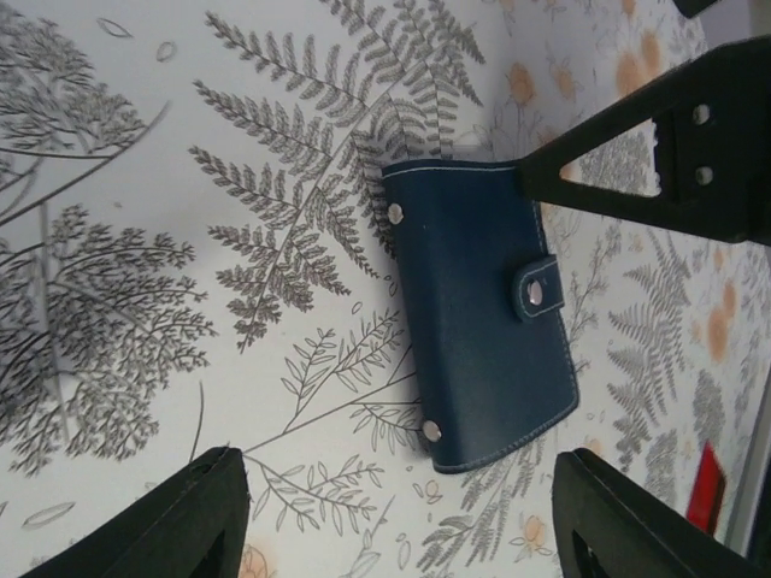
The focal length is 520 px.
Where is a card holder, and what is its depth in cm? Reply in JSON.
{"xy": [481, 273], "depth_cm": 18.3}
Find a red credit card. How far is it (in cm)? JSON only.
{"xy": [711, 482], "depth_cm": 36.2}
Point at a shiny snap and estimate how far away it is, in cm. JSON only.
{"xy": [430, 430], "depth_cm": 17.4}
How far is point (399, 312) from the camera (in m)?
0.180
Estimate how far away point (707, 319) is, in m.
0.370
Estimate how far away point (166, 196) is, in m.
0.131
